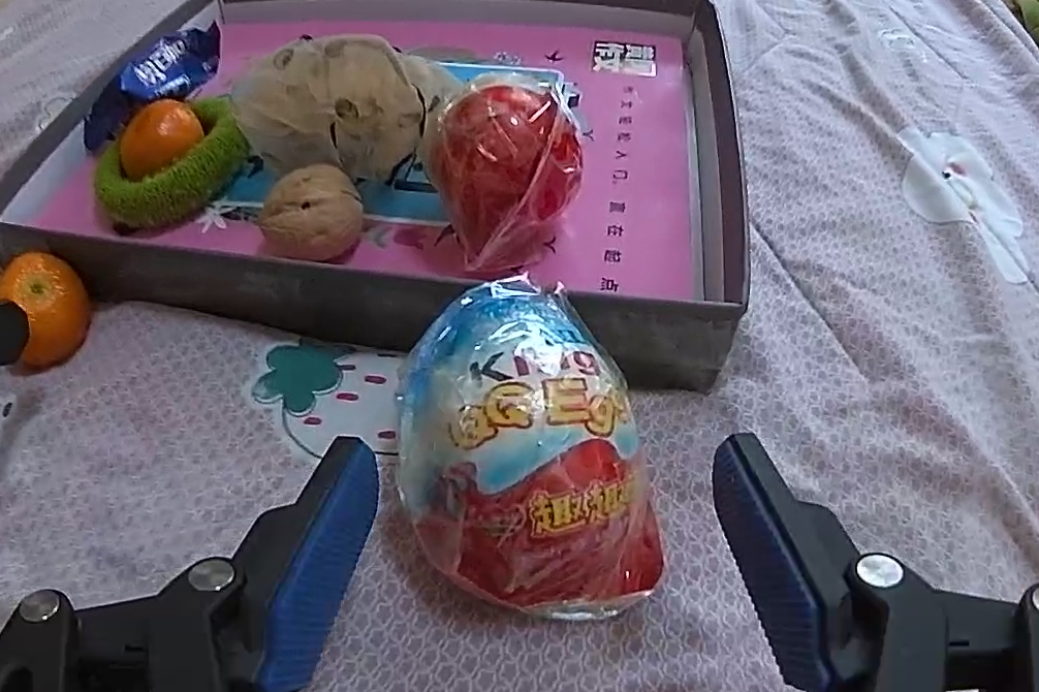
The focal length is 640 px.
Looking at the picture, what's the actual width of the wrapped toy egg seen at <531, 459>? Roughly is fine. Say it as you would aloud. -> Five centimetres.
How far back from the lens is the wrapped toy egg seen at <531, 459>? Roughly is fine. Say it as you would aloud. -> Eleven centimetres.
